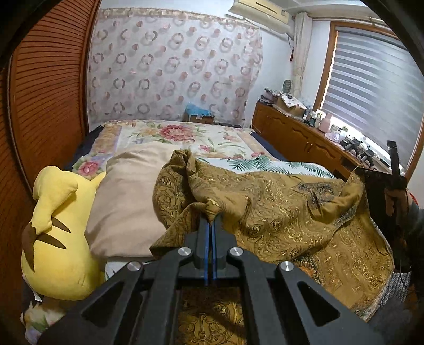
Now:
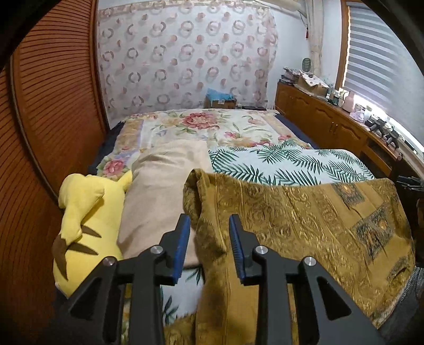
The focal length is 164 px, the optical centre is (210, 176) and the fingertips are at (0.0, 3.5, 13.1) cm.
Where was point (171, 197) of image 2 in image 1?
[141, 190]
